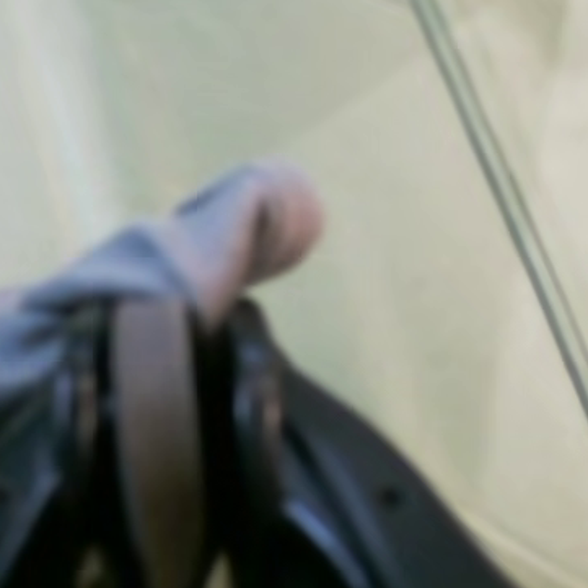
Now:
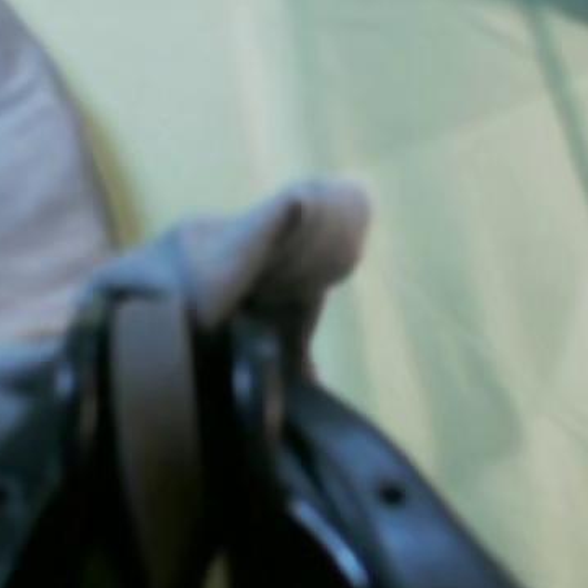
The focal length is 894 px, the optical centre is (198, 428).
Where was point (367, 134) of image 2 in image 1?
[193, 148]
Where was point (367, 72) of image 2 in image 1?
[184, 56]
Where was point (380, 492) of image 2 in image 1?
on the gripper
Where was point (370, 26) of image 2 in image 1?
out of view
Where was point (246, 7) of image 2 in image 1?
out of view
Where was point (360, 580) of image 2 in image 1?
on the gripper
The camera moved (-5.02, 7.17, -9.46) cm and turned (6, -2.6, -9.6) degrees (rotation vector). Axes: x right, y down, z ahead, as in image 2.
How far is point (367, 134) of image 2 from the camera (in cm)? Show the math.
Same point in image 1: (193, 148)
Lens distortion: small
Without the rotation = (193, 148) rotated by (-6, 2.6, 9.6) degrees = (271, 253)
Shift in y = 253 − 134 = 119 px
Pixels from centre = 253 − 428 = -175 px
Depth = (focal length × move down − pixels from centre × move ahead) / shift = (894 × 7.17 − (-175) × (-9.46)) / 119 = (6409.98 − 1655.5) / 119 = 4754.48 / 119 = 40.0 cm
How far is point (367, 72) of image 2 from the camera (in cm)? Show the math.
Same point in image 1: (184, 56)
Lens distortion: small
Without the rotation = (184, 56) rotated by (-6, 2.6, 9.6) degrees = (277, 167)
Shift in y = 167 − 72 = 95 px
Pixels from centre = 167 − 428 = -261 px
Depth = (focal length × move down − pixels from centre × move ahead) / shift = (894 × 7.17 − (-261) × (-9.46)) / 95 = (6409.98 − 2469.06) / 95 = 3940.92 / 95 = 41.5 cm
